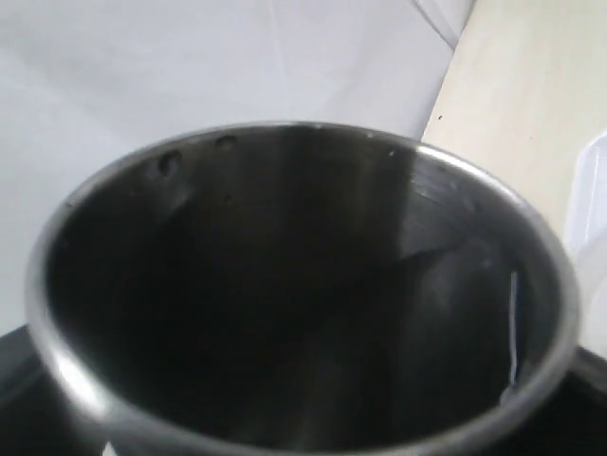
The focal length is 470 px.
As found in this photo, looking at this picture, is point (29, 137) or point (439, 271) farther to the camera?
point (29, 137)

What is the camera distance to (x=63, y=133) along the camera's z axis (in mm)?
393

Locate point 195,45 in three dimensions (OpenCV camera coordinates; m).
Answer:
(-0.108, -0.165, 0.480)

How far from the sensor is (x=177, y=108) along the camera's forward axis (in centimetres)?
45.7

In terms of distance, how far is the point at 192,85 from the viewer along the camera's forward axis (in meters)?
0.47

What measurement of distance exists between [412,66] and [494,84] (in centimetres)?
13.2

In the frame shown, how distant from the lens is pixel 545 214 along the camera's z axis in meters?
0.39

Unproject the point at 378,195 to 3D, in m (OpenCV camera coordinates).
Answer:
(0.021, -0.003, 0.127)

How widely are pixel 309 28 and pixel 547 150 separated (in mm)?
305

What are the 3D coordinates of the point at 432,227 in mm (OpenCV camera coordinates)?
(34, 5, 120)

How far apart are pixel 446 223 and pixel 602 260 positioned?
0.27 metres

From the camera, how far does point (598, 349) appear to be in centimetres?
28.6

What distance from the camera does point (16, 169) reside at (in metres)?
0.37

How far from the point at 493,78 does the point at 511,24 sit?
0.336 feet

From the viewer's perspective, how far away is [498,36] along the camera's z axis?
2.066 feet

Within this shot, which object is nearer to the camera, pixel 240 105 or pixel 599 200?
pixel 599 200

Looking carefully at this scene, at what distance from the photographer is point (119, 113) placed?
0.42m

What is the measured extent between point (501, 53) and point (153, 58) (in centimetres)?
42.5

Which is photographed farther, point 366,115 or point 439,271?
point 366,115

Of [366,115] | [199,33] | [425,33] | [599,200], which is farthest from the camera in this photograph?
[425,33]

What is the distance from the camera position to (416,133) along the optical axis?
63.4cm

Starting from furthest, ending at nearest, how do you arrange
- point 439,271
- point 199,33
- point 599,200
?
point 199,33, point 599,200, point 439,271

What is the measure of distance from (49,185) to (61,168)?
0.02 metres
